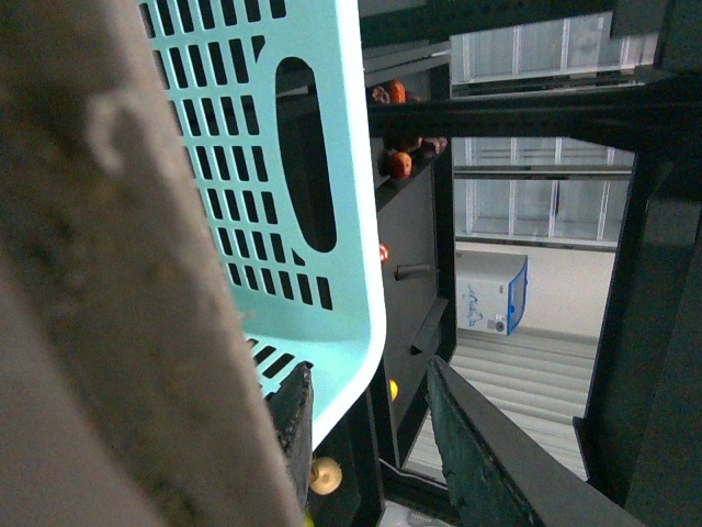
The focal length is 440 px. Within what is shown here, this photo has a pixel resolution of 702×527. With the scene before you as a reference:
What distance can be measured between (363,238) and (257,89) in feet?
0.32

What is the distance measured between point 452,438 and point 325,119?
17.4 centimetres

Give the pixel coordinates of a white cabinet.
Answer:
(489,293)

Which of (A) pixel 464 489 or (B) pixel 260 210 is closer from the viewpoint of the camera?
(A) pixel 464 489

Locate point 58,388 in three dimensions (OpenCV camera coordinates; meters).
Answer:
(-0.031, 0.014, 0.048)

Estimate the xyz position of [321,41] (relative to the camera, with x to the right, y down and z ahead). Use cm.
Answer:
(-1.1, -9.7, 20.4)

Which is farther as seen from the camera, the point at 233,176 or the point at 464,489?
the point at 233,176

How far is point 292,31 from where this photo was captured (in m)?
0.21

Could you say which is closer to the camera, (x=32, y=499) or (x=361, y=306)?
(x=32, y=499)

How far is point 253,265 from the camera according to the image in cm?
29.9

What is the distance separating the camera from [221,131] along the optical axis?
26.0 cm

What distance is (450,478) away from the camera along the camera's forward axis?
0.09m

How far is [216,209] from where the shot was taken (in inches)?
11.86

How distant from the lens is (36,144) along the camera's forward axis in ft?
0.15

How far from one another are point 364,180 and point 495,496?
0.596 ft

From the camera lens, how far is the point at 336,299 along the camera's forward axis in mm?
270

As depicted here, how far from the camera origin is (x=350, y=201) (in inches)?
9.28

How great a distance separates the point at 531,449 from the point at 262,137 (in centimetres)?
21.6
